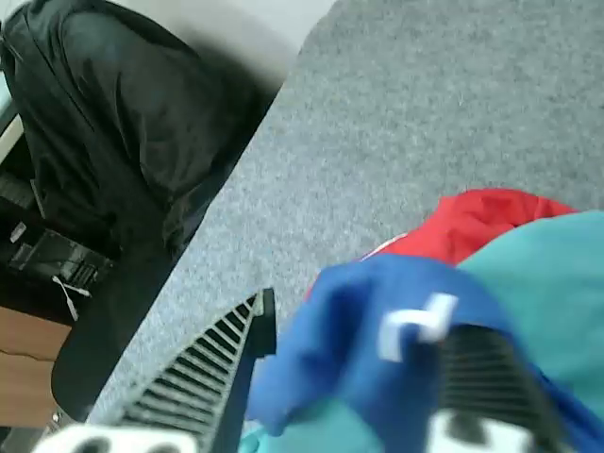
Find the depth of the spot at x=75, y=116. Use inches. Answer in JSON.
Answer: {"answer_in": 24.9}
Which lies at the greater depth: the spot at x=276, y=138 or the spot at x=122, y=259? Answer in JSON.
Answer: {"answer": "spot at x=122, y=259"}
Estimate the real-world distance between the black bag at pixel x=103, y=123 and the spot at x=122, y=259. Use inches. Answer in JSON.
Answer: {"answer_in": 17.4}
the black bag at pixel x=103, y=123 vs the spot at x=327, y=86, which is further away
Answer in JSON.
Answer: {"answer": "black bag at pixel x=103, y=123"}
What's the distance from my viewpoint to the spot at x=82, y=288? Use inches. Answer in JSON.
Answer: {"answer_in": 69.4}
